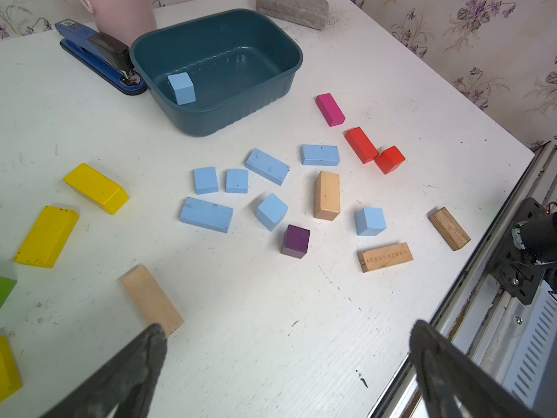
To place the purple cube at (296,241) at the tan bar, which direction across the image would it travel, left or right? Left.
In screen terms, is the purple cube at (296,241) up or down from the tan bar? Up.
